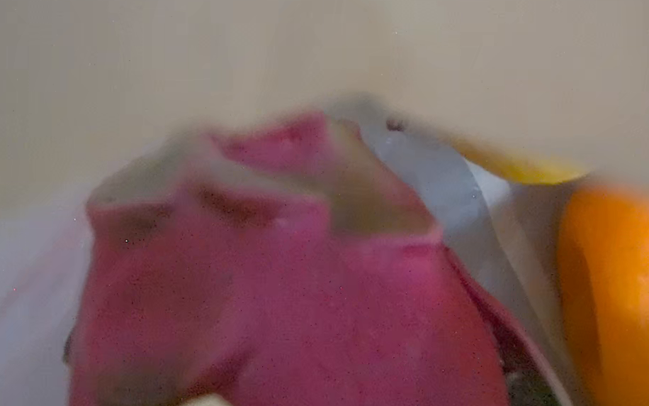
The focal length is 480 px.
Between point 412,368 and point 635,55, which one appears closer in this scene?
point 412,368

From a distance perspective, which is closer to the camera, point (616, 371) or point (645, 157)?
point (616, 371)

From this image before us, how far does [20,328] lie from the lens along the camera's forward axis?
0.14m

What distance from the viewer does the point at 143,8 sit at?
0.471 feet

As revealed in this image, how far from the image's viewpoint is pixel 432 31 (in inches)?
5.78

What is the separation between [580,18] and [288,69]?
0.311 ft

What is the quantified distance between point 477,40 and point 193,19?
9.1 cm

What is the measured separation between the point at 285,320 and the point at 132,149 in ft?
0.32

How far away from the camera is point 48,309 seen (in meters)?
0.14

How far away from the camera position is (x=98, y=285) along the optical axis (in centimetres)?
7.2

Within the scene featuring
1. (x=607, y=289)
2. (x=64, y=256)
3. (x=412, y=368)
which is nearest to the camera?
(x=412, y=368)

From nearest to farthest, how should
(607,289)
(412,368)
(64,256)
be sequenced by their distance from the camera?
(412,368)
(607,289)
(64,256)

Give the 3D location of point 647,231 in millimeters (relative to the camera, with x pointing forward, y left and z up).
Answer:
(101, -65, -5)

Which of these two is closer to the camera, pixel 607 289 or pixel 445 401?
pixel 445 401

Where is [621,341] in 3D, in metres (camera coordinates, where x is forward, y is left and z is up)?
(0.104, -0.060, -0.025)

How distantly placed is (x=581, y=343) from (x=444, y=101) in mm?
69

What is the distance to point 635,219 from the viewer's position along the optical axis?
10.3 cm

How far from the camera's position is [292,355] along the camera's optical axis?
65mm

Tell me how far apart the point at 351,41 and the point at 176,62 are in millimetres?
56

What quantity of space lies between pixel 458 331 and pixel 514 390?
15 mm

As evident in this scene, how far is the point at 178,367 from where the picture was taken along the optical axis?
0.06 metres

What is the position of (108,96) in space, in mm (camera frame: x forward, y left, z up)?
(143, 67, 31)

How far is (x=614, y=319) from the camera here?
10.4 centimetres
